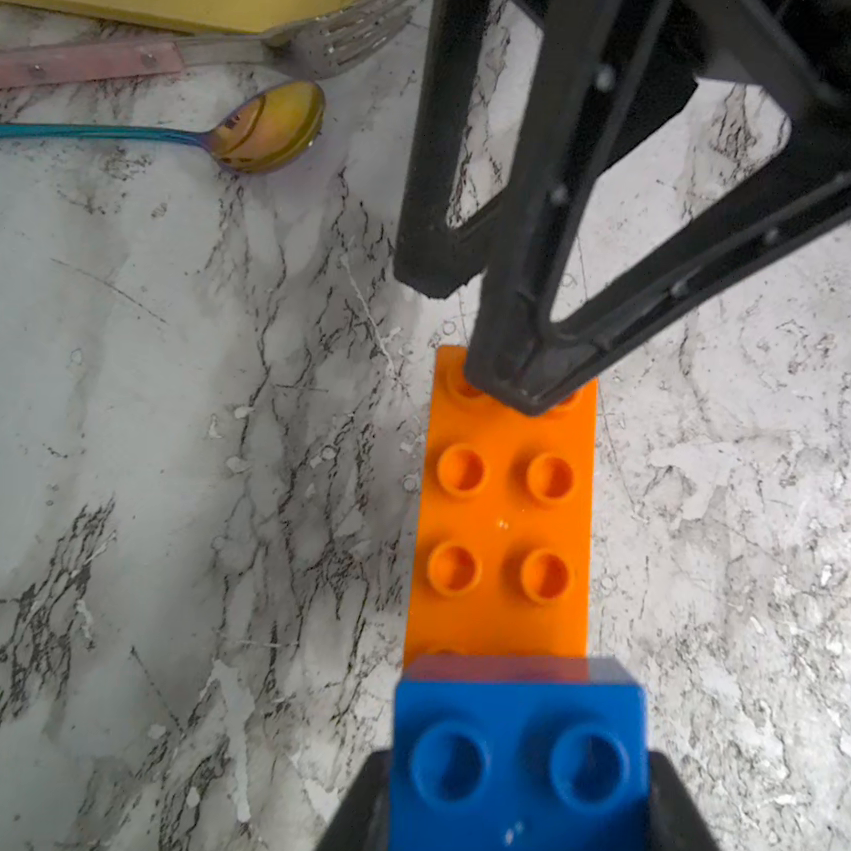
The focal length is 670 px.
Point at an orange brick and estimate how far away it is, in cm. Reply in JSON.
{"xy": [500, 572], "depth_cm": 10.7}
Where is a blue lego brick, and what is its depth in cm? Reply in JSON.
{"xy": [520, 763], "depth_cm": 7.7}
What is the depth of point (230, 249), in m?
0.260
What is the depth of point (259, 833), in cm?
21.0
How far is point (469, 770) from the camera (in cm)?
7.6
